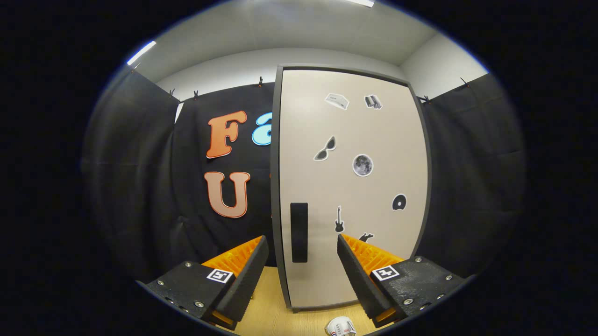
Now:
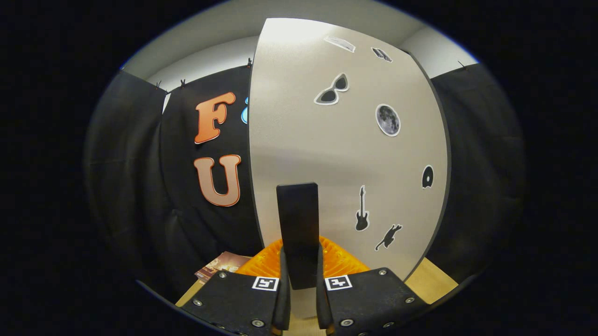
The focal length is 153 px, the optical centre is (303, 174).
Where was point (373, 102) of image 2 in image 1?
[352, 154]
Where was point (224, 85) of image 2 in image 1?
[235, 102]
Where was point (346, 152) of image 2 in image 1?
[332, 189]
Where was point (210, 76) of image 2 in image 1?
[222, 92]
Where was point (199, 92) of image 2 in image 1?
[211, 106]
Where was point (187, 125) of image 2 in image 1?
[199, 138]
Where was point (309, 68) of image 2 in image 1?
[315, 128]
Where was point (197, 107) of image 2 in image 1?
[209, 122]
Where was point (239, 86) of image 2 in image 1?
[250, 105]
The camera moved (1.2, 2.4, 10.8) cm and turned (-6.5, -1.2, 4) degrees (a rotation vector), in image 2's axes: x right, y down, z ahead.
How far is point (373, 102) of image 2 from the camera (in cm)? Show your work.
Same point in image 1: (352, 154)
Lens distortion: too large to triangulate
Depth ≈ 16.3 cm
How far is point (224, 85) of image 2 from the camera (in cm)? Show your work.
Same point in image 1: (235, 102)
Lens distortion: too large to triangulate
Depth ≈ 67.2 cm
